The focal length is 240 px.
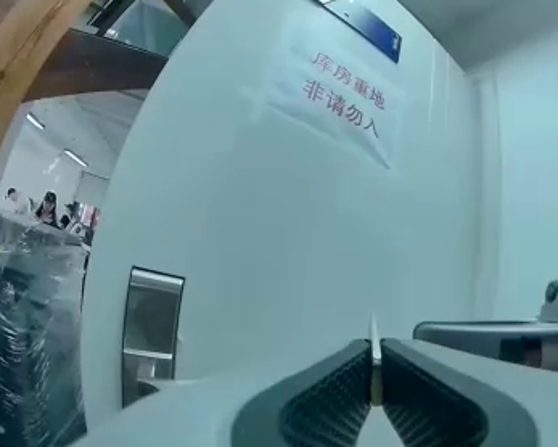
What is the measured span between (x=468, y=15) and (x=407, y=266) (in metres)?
1.407

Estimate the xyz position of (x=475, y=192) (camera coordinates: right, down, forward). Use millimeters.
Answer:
(615, -108, 601)

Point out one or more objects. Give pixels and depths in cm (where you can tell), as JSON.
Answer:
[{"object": "key", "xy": [377, 346]}, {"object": "lock plate", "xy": [150, 333], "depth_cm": 30.6}, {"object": "paper sign", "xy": [343, 105], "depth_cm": 43.8}]

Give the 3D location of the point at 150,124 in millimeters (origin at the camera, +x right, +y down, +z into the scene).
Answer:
(-182, -131, 329)

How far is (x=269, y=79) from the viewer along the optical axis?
390 millimetres

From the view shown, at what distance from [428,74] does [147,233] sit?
2.563 ft

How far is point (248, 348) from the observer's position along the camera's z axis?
1.160ft

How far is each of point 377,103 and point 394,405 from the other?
1.789 ft

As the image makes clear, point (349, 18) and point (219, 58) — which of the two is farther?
point (349, 18)

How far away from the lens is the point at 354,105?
17.63 inches

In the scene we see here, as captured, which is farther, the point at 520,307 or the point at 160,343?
the point at 520,307

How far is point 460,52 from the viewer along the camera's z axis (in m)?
0.808

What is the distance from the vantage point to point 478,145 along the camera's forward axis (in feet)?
2.098

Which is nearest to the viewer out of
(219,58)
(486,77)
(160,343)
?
(160,343)

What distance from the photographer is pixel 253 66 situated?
0.382m

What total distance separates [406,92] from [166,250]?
24.03 inches

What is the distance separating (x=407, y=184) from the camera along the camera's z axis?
48.5cm

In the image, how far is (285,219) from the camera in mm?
388
